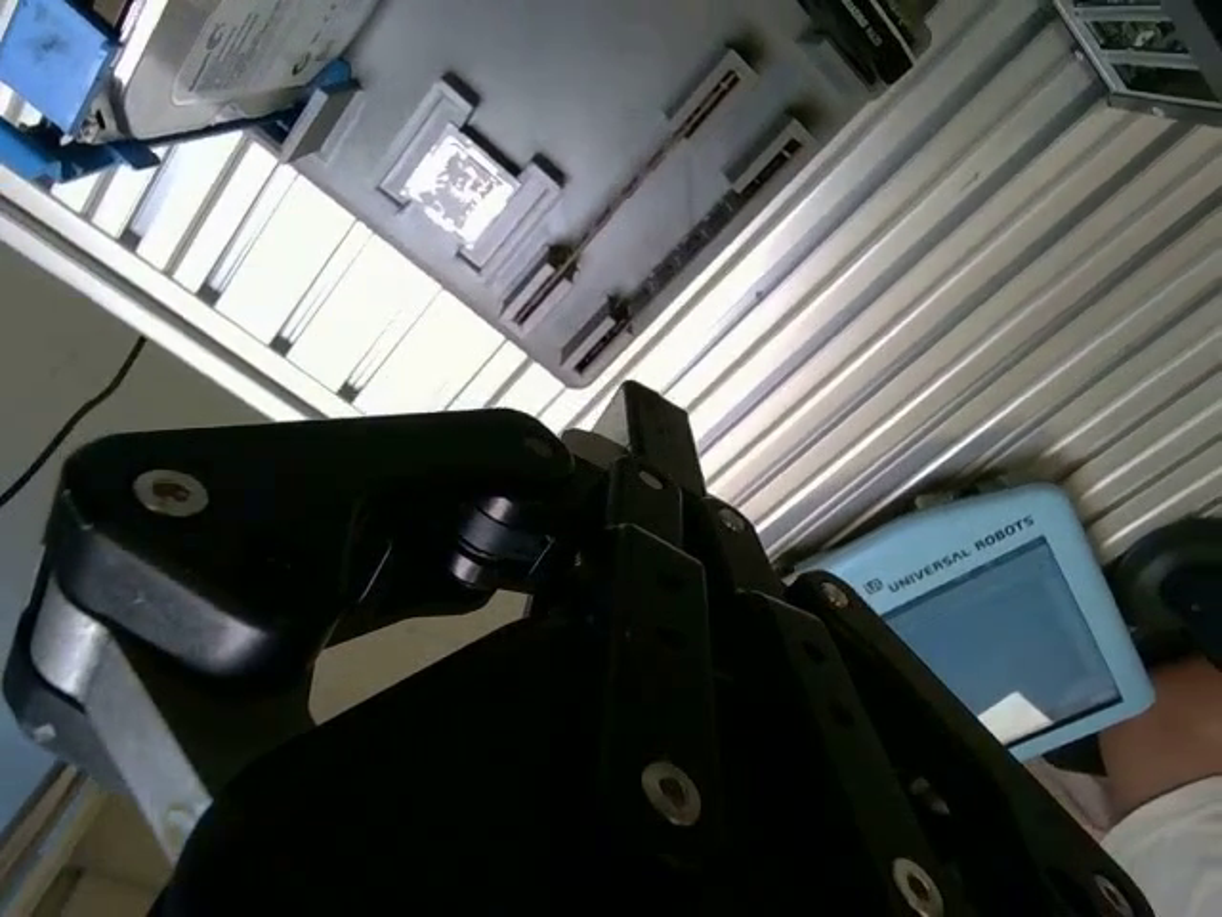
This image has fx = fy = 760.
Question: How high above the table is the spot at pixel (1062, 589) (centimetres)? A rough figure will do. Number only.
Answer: 3

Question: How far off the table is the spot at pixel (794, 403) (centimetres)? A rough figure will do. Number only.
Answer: 0

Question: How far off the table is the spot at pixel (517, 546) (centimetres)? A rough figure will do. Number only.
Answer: 26

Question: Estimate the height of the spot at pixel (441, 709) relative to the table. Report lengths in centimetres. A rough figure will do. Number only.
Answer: 30

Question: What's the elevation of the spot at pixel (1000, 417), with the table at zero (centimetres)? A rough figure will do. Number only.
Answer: 0

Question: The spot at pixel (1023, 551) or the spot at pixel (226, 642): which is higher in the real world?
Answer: spot at pixel (226, 642)

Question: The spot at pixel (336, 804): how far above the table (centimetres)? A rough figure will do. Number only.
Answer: 31

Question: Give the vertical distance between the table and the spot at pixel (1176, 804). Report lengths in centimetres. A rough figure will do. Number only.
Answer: 6

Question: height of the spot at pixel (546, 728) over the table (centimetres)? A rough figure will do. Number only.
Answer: 30

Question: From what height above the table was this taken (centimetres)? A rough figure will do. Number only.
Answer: 35

